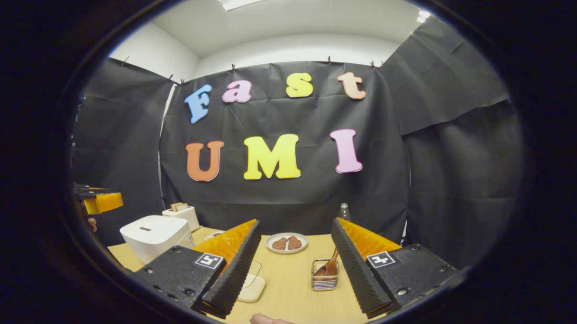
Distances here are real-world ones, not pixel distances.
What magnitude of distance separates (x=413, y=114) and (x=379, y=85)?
0.45 m

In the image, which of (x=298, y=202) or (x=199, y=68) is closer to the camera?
(x=298, y=202)

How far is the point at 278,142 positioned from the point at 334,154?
354 millimetres

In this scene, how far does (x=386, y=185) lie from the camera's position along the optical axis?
820 millimetres

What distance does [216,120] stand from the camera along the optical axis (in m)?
0.97

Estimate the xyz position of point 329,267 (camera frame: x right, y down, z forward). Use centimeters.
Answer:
(10.9, 33.0, 31.3)

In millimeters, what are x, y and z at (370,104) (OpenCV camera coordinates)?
(590, -470, 915)

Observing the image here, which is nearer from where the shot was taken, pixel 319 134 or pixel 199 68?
pixel 319 134

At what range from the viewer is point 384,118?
889 mm

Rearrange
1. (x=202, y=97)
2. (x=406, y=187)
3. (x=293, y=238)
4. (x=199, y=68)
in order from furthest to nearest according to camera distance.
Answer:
(x=199, y=68), (x=202, y=97), (x=406, y=187), (x=293, y=238)

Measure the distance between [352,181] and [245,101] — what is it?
3.148 feet

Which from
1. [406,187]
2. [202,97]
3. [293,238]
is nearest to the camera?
[293,238]

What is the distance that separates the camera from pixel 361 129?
89.2cm

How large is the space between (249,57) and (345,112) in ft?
4.40

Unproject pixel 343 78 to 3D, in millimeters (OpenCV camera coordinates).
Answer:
(434, -766, 1004)

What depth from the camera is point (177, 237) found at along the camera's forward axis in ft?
1.12

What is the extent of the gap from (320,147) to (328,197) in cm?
35.0

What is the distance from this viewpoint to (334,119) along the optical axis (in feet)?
3.10

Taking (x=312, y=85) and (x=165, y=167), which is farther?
(x=312, y=85)

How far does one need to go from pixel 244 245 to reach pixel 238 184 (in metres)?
0.87

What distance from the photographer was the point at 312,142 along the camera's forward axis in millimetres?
935

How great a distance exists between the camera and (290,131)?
0.97 m

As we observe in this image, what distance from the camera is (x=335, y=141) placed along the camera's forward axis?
0.91 metres
